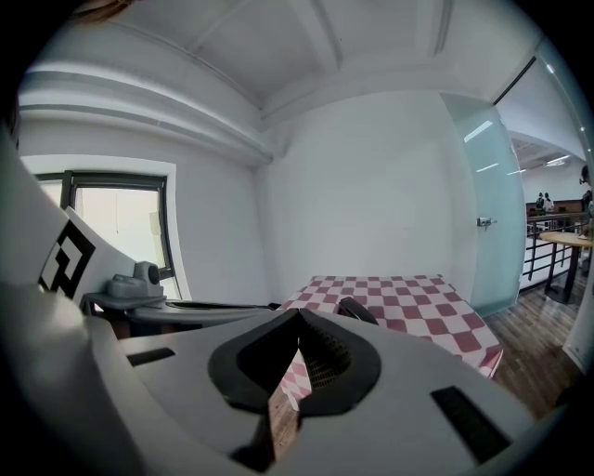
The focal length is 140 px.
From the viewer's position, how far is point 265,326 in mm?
71

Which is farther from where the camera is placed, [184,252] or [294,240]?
[294,240]

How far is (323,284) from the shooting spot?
0.814m

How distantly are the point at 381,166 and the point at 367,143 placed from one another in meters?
0.286

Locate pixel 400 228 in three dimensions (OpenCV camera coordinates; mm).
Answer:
(954, -95, 1140)

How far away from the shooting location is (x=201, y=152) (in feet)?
3.613

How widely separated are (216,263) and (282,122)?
189.0 centimetres

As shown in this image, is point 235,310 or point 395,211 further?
point 395,211

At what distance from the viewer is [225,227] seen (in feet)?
4.452

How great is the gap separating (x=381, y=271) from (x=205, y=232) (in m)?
1.720

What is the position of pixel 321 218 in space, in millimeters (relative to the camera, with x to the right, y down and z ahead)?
(245, -207, 1466)

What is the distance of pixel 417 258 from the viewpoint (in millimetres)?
1083

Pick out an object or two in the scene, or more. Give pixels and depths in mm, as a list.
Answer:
- phone (357, 310): 427 mm

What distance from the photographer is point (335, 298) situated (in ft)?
2.063

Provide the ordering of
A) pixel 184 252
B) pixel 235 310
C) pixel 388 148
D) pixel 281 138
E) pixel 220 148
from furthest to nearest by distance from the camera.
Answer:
pixel 281 138 > pixel 220 148 > pixel 388 148 > pixel 184 252 > pixel 235 310

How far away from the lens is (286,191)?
5.280 ft

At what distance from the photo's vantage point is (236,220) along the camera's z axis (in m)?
1.499

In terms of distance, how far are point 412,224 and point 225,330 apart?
4.955 feet
